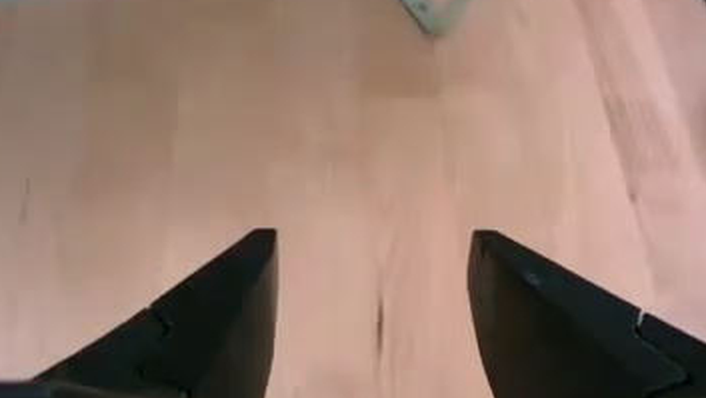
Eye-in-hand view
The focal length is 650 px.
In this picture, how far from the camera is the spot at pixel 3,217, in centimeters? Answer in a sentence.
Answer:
By my estimate, the spot at pixel 3,217 is 29.0 centimeters from the camera.
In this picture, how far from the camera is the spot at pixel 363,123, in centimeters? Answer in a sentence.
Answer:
By my estimate, the spot at pixel 363,123 is 34.4 centimeters from the camera.
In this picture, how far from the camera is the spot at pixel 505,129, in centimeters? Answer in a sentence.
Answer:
By my estimate, the spot at pixel 505,129 is 35.9 centimeters from the camera.
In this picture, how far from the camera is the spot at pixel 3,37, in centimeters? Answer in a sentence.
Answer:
By my estimate, the spot at pixel 3,37 is 32.8 centimeters from the camera.
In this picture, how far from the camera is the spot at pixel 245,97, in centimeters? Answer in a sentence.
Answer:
By my estimate, the spot at pixel 245,97 is 33.8 centimeters from the camera.
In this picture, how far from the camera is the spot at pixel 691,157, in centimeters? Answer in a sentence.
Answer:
By my estimate, the spot at pixel 691,157 is 37.4 centimeters from the camera.
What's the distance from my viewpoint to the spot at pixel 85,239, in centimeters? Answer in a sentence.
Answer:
Measured from the camera, the spot at pixel 85,239 is 29.2 centimeters away.
